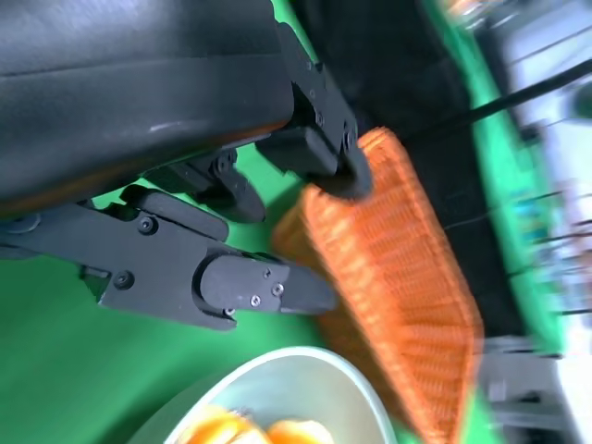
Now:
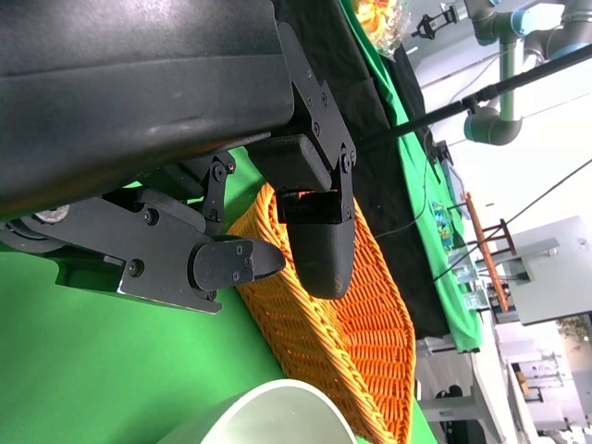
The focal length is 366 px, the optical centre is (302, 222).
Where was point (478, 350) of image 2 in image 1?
[559, 356]
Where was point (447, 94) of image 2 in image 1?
[546, 68]
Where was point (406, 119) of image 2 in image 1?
[486, 101]
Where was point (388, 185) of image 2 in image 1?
[463, 173]
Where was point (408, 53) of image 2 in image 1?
[499, 23]
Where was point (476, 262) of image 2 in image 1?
[565, 259]
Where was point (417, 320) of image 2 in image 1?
[491, 317]
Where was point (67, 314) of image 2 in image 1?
hidden
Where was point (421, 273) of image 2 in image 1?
[497, 268]
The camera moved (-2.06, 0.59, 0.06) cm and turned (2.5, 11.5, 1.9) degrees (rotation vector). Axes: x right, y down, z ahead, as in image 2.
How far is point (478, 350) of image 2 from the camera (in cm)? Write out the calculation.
Same point in image 1: (559, 356)
Lens distortion: small
Corrected for the turn = (559, 356) rotated by (-2.5, -11.5, -1.9) degrees = (469, 352)
Shift in x = 469 − 478 = -9 px, too small to triangulate
Depth ≈ 105.0 cm
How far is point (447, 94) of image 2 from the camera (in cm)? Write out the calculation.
Same point in image 1: (546, 68)
Lens distortion: small
Corrected for the turn = (546, 68) rotated by (-2.5, -11.5, -1.9) degrees = (444, 95)
Shift in x = 444 − 447 = -3 px, too small to triangulate
Depth ≈ 173.3 cm
